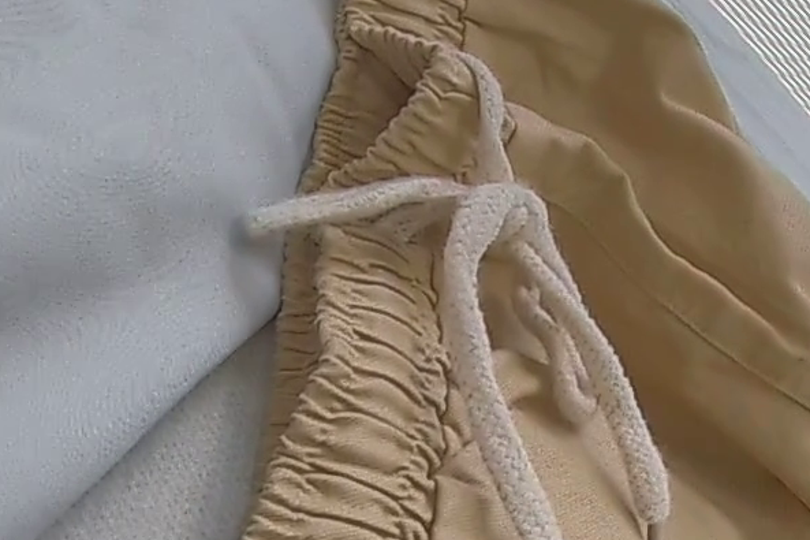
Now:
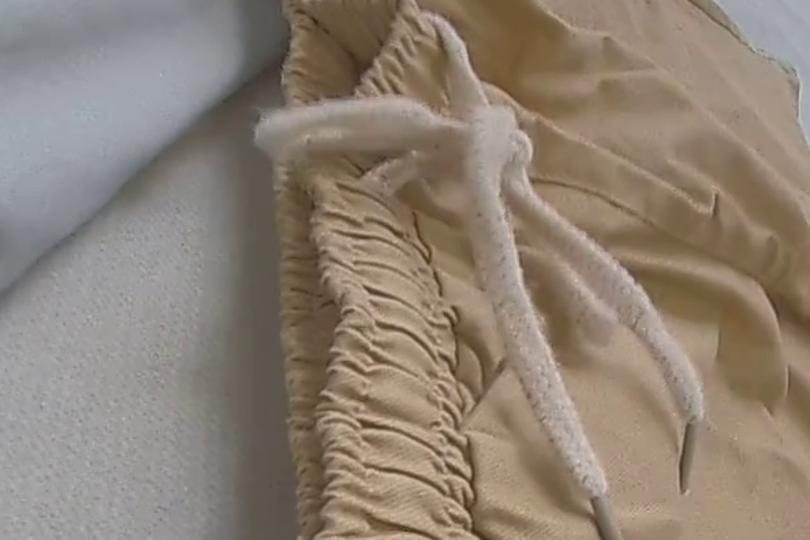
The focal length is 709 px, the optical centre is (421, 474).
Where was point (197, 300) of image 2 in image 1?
out of view
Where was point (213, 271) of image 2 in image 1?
out of view
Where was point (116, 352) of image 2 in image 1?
out of view
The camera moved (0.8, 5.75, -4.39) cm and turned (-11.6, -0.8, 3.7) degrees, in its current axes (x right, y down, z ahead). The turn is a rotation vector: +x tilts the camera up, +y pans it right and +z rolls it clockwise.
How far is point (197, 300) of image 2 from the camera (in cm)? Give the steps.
Match in image 1: out of view, so can't triangulate
Depth by eye: about 14.4 cm
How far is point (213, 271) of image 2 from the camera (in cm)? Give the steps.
Match in image 1: out of view, so can't triangulate
Depth by eye: about 14.8 cm
